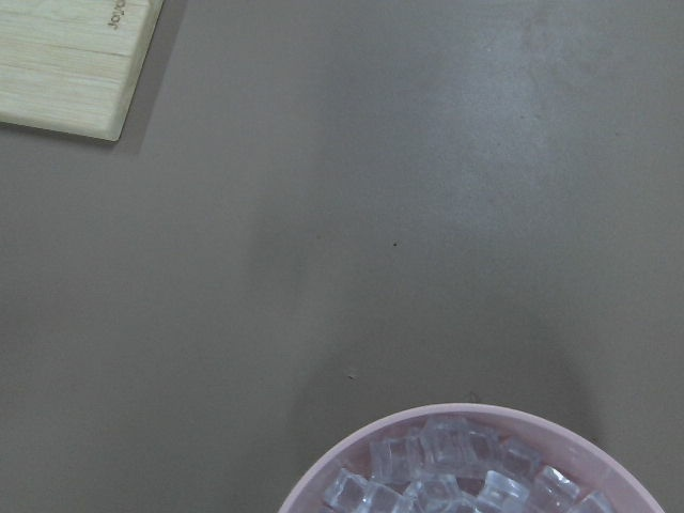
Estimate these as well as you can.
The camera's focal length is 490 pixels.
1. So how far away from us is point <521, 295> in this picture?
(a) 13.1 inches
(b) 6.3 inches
a
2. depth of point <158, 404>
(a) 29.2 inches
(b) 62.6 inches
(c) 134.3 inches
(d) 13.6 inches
d
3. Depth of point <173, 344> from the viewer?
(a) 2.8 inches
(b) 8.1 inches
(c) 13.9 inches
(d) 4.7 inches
c
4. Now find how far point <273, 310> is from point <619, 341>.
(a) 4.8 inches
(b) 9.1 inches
b
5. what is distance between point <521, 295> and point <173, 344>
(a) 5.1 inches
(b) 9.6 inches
b
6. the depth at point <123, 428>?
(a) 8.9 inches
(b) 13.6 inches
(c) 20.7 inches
b
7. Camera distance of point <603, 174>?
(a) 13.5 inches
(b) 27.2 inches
a
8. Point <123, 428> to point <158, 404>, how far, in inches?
1.2 inches
